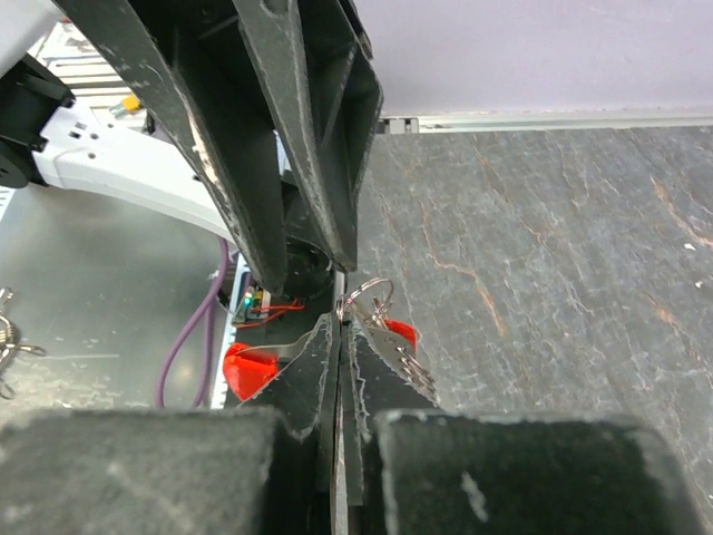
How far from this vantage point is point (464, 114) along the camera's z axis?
69.9cm

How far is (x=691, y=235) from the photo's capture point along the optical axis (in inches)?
21.39

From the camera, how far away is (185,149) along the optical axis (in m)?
0.148

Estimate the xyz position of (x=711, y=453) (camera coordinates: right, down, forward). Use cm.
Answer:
(31.8, 16.6, 43.3)

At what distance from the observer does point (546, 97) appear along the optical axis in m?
0.679

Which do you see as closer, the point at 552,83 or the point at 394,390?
the point at 394,390

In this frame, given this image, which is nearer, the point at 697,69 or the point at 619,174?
the point at 619,174

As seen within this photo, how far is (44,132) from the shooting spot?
1.250 feet

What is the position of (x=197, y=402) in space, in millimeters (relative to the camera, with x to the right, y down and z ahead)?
(-161, 137, 482)

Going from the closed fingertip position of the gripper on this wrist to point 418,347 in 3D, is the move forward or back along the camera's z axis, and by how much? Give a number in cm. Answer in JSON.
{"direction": "forward", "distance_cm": 35.2}

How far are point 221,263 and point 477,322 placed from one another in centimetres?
29.7

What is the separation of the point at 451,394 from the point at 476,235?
0.622 feet

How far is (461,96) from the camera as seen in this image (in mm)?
682

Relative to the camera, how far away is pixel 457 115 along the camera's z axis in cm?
69.9

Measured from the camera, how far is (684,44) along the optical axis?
2.003ft

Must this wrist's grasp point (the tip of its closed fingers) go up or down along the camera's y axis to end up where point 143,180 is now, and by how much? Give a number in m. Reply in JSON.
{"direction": "up", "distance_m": 0.089}

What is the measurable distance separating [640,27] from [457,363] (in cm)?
47.4

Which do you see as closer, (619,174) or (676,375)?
(676,375)

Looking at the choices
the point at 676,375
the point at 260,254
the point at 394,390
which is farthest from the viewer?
the point at 676,375

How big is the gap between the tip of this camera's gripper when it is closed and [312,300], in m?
0.376

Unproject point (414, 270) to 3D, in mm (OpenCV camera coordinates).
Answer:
(66, 3, 547)

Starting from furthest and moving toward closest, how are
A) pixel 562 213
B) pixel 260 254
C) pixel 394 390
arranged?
pixel 562 213 > pixel 260 254 > pixel 394 390

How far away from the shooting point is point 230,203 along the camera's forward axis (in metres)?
0.149

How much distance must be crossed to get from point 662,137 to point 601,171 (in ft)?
0.332

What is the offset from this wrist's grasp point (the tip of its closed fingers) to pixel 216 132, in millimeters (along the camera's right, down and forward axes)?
(-39, -60, 1)

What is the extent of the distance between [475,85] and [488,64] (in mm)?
34

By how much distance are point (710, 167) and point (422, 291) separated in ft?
1.279
